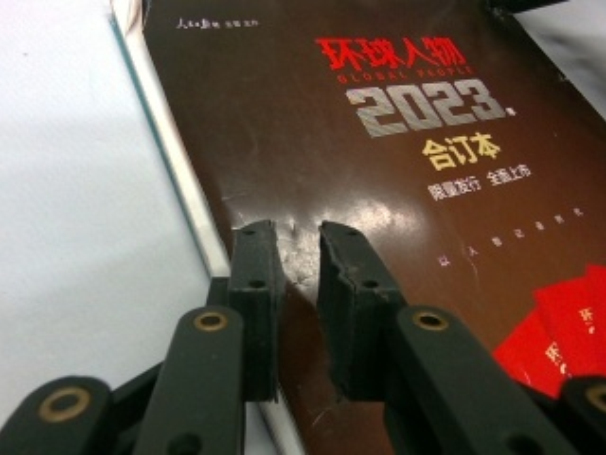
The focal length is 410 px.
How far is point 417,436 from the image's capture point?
0.213 feet

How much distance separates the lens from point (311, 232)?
0.12 metres

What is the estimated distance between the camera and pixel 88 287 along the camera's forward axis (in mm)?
100

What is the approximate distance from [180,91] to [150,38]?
2.7 cm

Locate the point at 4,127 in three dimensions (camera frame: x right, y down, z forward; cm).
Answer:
(-8.7, -2.9, 11.1)

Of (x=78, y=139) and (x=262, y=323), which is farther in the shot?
(x=78, y=139)

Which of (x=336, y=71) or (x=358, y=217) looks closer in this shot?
(x=358, y=217)

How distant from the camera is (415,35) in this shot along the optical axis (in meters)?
0.20

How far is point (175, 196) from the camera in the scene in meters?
0.11

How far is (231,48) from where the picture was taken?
15.0 cm

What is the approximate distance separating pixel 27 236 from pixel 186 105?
0.06 meters

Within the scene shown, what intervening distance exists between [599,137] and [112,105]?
21.5 centimetres

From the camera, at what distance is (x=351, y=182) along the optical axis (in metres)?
0.13

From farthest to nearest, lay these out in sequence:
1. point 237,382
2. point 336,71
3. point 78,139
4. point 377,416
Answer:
point 336,71 > point 78,139 > point 377,416 > point 237,382

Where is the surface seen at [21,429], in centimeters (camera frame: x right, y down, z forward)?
(-3.5, 2.5, 4.7)

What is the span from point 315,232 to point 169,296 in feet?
0.14

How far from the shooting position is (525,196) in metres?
0.17
